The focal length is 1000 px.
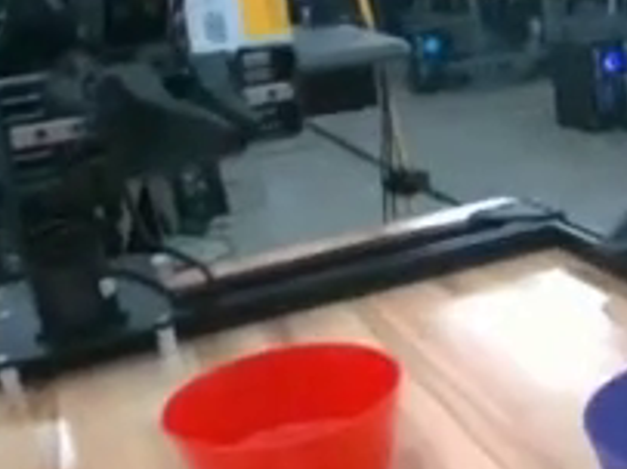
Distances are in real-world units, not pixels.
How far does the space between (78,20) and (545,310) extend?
1.120 ft

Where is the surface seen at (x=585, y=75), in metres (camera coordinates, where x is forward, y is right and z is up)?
(5.203, 1.428, 0.826)

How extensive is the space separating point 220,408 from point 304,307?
243mm

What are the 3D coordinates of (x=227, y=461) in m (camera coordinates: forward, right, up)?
(0.461, -0.039, -0.105)

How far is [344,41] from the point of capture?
1.240m

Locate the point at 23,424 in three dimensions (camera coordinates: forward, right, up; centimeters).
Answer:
(64.8, -17.9, -12.1)

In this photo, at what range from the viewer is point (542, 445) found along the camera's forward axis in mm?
489

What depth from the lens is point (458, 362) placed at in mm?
611

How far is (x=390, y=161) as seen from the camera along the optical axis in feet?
4.680

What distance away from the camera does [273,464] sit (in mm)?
454

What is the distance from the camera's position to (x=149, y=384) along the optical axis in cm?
67.2

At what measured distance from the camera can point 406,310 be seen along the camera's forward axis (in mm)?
723

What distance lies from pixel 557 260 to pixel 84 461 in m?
0.391

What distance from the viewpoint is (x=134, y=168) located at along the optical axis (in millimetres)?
562

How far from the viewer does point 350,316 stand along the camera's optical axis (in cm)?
73.0
